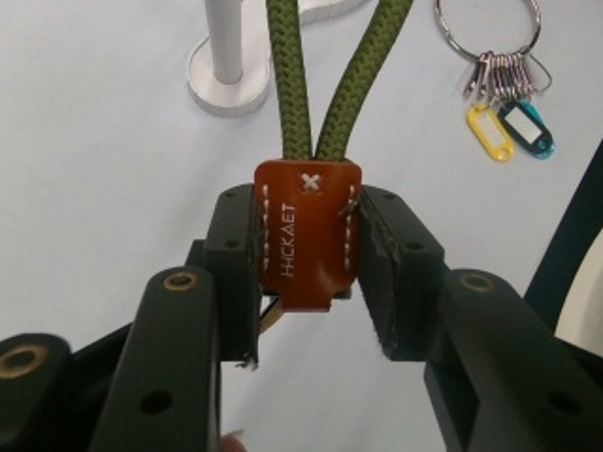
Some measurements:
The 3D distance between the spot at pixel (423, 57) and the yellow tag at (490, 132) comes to 3.1 in.
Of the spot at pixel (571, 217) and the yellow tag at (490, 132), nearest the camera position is the yellow tag at (490, 132).
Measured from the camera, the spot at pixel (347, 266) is 4.0 in away.
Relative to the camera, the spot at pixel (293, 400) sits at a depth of 10.4 in.
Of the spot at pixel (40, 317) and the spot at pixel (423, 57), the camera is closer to the spot at pixel (40, 317).
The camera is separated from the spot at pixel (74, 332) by 9.9 in.
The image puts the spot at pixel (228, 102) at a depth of 11.0 in.
